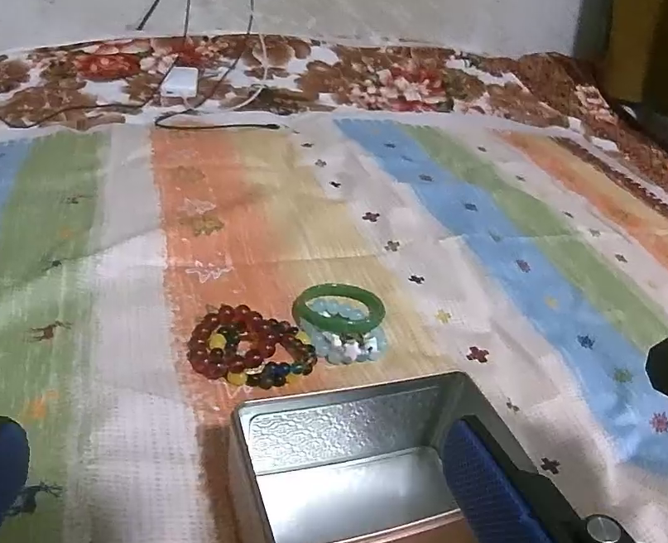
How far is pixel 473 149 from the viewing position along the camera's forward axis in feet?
2.827

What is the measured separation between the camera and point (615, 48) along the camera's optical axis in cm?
113.5

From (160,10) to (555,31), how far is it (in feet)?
3.688

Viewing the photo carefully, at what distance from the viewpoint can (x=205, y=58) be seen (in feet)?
3.285

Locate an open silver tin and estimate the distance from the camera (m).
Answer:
(352,485), 0.290 m

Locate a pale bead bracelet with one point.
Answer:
[352, 348]

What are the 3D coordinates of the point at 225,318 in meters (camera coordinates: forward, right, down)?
(0.406, -0.088, 0.038)

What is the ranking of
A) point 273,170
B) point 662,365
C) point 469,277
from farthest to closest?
point 273,170 > point 469,277 > point 662,365

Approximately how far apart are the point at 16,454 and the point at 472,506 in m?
0.098

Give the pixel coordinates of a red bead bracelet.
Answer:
(240, 348)

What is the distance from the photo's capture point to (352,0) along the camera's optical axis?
1.109 meters

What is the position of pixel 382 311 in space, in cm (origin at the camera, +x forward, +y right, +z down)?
(44.1, 4.3, 3.4)

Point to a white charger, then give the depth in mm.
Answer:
(182, 84), 904 mm

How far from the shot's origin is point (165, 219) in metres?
0.524

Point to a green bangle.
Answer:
(339, 309)

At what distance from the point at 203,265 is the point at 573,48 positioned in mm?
1448

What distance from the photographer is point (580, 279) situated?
0.544 m

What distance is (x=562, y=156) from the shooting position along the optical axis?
935mm

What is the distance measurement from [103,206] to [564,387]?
500mm

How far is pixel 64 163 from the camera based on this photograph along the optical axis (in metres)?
0.613

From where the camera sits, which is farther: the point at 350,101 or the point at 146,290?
the point at 350,101

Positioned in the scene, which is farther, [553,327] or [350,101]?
[350,101]
